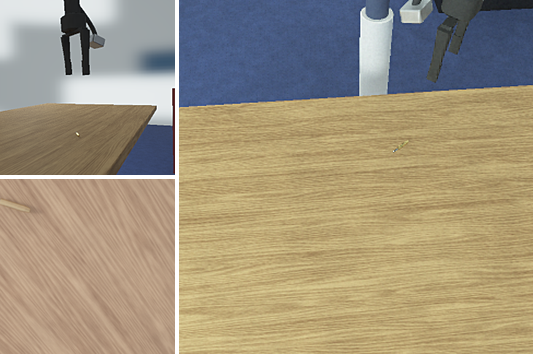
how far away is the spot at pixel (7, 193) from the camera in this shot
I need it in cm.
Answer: 25.3
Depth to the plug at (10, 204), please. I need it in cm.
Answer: 25.0
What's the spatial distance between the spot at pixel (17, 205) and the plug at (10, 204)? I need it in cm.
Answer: 0.7
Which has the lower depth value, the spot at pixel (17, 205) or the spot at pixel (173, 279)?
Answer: spot at pixel (17, 205)
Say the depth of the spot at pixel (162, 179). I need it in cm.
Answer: 25.8
